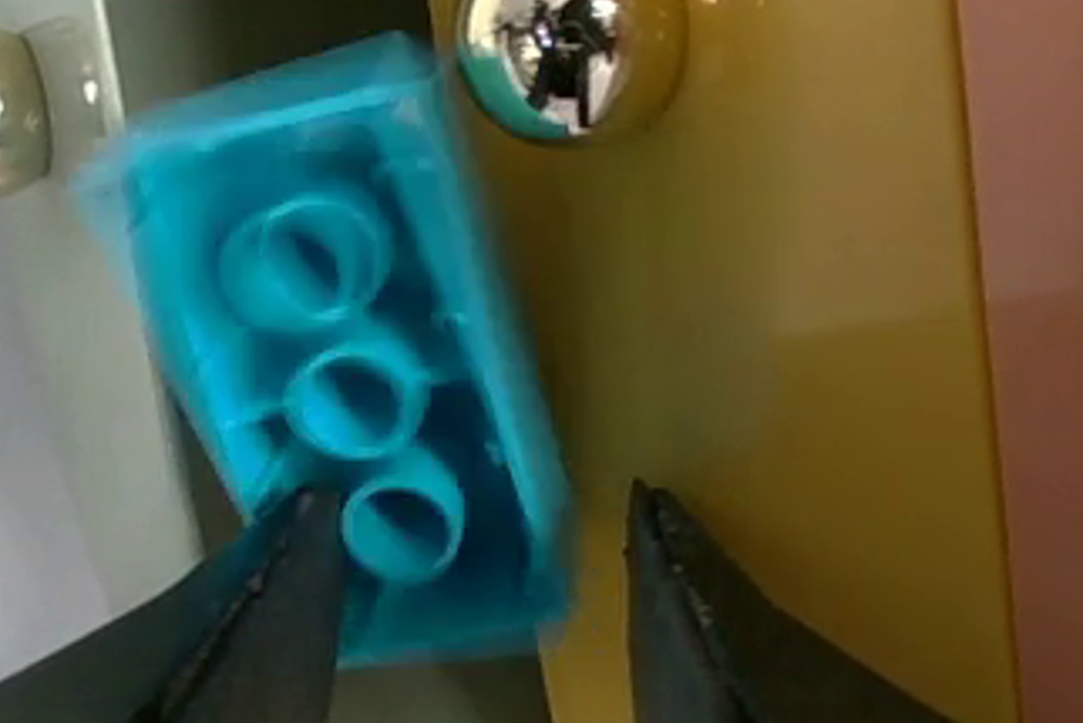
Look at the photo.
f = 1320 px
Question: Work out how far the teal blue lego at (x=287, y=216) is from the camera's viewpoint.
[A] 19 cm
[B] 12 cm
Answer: [B]

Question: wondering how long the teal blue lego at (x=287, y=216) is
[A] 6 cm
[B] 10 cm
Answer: [A]

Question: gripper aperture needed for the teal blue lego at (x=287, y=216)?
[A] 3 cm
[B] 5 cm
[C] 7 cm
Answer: [A]

